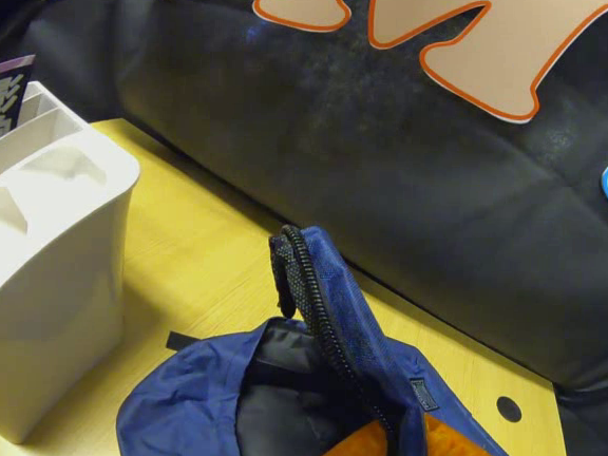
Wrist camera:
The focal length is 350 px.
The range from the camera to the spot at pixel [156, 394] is 0.226 m.
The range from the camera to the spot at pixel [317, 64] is 0.368 m.
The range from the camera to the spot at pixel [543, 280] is 0.363 m.
